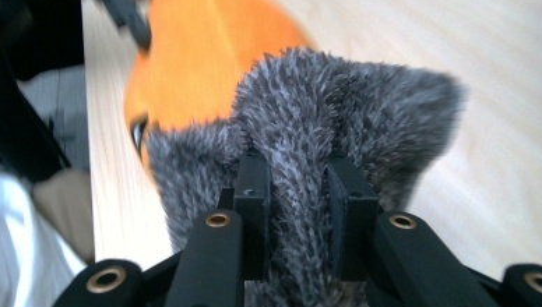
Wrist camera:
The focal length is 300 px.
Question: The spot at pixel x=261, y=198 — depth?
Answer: ~2.8 inches

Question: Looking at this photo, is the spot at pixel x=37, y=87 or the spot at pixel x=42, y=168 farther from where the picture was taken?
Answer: the spot at pixel x=37, y=87

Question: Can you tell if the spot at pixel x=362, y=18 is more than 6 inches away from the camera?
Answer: yes

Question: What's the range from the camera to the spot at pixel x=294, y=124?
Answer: ~3.3 inches

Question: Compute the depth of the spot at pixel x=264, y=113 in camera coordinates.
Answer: ~3.4 inches

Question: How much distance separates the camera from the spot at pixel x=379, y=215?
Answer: ~2.8 inches

